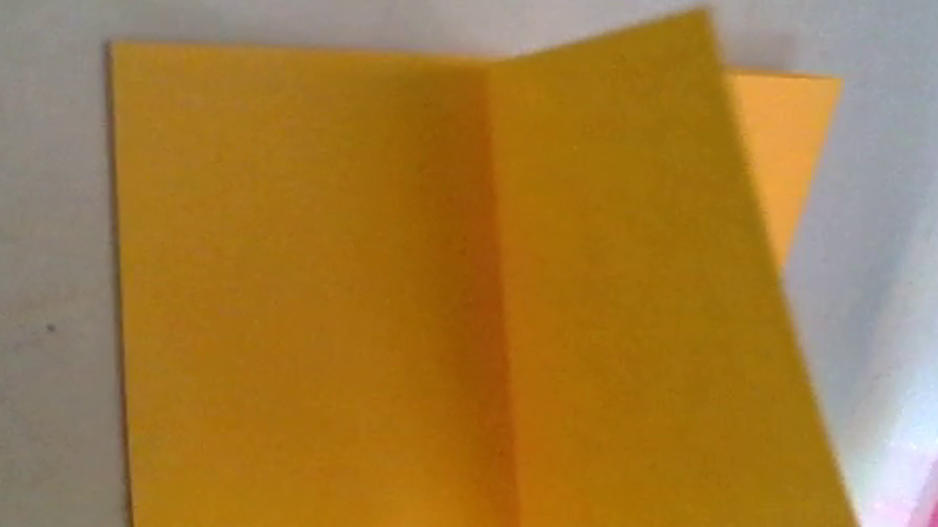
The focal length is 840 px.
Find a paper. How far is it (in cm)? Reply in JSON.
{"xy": [585, 500], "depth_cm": 8.6}
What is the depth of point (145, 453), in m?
0.06
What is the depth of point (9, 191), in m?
0.05
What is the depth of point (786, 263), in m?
0.13
